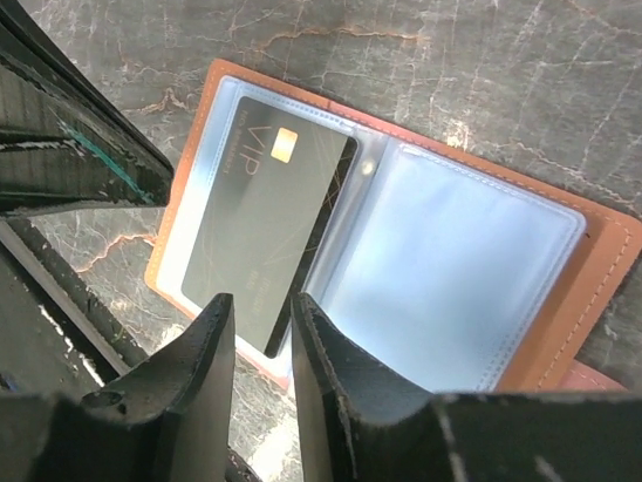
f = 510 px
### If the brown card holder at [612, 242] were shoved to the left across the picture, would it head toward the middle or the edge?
the middle

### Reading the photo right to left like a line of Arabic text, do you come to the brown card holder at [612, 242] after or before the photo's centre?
before

